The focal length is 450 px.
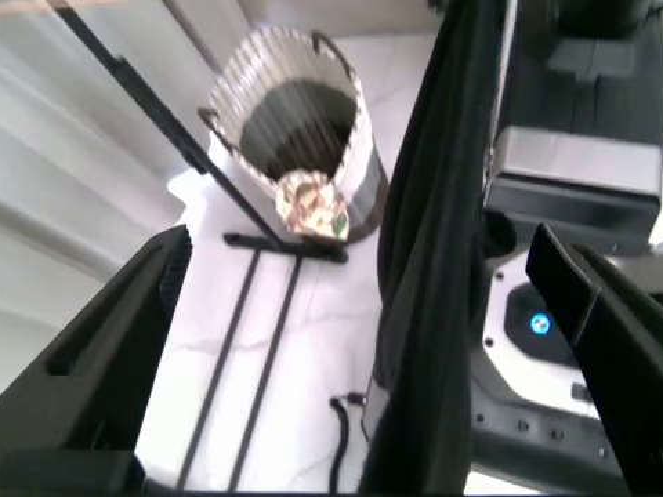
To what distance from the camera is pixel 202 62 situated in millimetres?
1309

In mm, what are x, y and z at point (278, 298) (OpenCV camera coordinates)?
(-154, 148, 1314)

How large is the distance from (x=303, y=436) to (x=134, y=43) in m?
1.054

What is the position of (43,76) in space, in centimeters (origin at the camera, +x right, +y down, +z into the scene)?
(-57.6, -34.5, 88.7)

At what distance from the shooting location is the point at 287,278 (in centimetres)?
133.4

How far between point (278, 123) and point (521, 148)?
0.994m

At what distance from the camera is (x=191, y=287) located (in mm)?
1392

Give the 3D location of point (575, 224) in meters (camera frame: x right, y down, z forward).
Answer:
(0.231, -0.023, 0.428)

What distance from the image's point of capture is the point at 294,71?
47.86 inches

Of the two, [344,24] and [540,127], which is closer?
[540,127]

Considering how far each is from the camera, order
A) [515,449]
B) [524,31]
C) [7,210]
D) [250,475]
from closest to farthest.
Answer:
[515,449] → [524,31] → [7,210] → [250,475]

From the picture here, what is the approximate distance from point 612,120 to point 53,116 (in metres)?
0.986

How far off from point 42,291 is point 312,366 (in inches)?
26.30

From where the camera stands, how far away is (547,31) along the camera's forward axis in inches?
18.35

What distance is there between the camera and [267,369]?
1.228 m

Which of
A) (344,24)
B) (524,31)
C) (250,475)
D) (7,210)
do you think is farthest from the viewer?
(344,24)

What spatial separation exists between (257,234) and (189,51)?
1.834 ft

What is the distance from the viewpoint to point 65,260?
3.362 feet

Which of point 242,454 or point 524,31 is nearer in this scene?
point 524,31

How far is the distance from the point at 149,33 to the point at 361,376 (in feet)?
3.346

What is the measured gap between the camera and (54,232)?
99.0 cm

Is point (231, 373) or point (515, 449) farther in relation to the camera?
point (231, 373)

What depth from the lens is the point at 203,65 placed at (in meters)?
1.316
